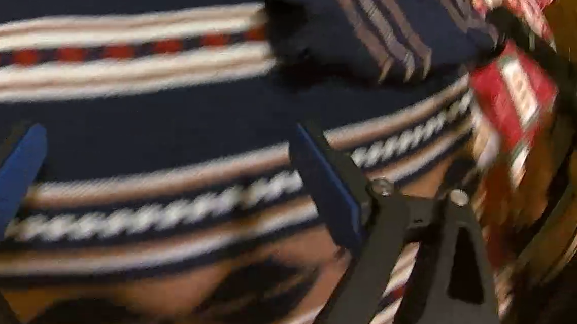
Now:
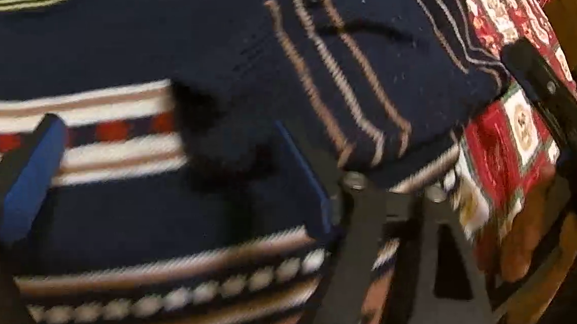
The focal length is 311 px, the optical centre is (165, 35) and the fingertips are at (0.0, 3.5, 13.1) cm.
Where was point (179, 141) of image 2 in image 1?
[269, 47]
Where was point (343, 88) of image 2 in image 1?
[380, 21]
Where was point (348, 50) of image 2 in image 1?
out of view
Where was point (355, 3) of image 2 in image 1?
out of view
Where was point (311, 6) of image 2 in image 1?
out of view
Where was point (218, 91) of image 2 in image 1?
[306, 2]
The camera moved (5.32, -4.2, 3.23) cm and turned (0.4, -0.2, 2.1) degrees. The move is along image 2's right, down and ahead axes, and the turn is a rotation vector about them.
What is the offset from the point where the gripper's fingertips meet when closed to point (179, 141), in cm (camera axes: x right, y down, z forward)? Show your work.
Same point in image 1: (269, 47)
Lens distortion: small
With the camera's turn undone = (269, 47) rotated by (-0.4, 0.2, -2.1) degrees = (271, 45)
Disparity in y = 45 - 141 = -96 px
Pixels from centre = 45 - 35 = 10 px
Depth = (focal length · move down - pixels from centre · move ahead) / disparity = (311 · (-4.2) - 10 · 3.23) / (-96) = (-1306.2 - 32.3) / (-96) = -1338.5 / (-96) = 13.9 cm
Right of the camera ≈ 0.6 cm
Down from the camera ≈ 5.0 cm
From the fingertips = (right, down, depth) - fingertips = (0.6, 5.0, 13.9) - (0.0, 3.5, 13.1) = (0.6, 1.5, 0.8) cm
If I closed now, would that point be between the fingertips? maybe
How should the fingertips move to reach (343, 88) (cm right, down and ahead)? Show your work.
Same point in image 1: (380, 21)
Lens distortion: too large to triangulate
Estimated depth ≈ 14.5 cm
Right of the camera ≈ 9.5 cm
Down from the camera ≈ 2.8 cm
From the fingertips = (right, down, depth) - fingertips = (9.5, 2.8, 14.5) - (0.0, 3.5, 13.1) = (9.5, -0.7, 1.4) cm
If I closed now, would that point be between the fingertips? no
